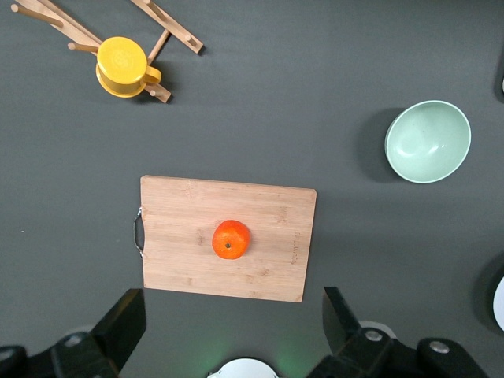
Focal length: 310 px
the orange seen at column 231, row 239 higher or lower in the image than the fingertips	higher
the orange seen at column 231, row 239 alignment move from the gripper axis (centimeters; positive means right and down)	(-3.1, 5.3)
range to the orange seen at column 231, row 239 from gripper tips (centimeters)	37.2
